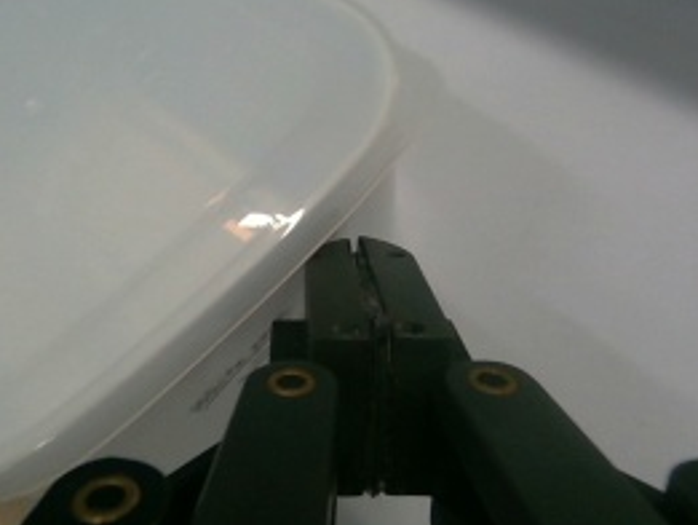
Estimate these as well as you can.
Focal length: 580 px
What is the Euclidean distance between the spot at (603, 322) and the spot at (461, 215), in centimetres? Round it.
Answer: Looks like 4 cm.
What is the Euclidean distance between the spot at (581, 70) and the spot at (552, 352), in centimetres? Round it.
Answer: Looks like 9 cm.
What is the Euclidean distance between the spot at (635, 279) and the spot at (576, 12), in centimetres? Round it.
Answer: Looks like 9 cm.
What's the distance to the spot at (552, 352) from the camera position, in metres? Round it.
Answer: It's about 0.14 m away.
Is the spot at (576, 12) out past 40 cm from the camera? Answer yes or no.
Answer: no
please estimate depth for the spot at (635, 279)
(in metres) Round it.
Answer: Around 0.15 m.
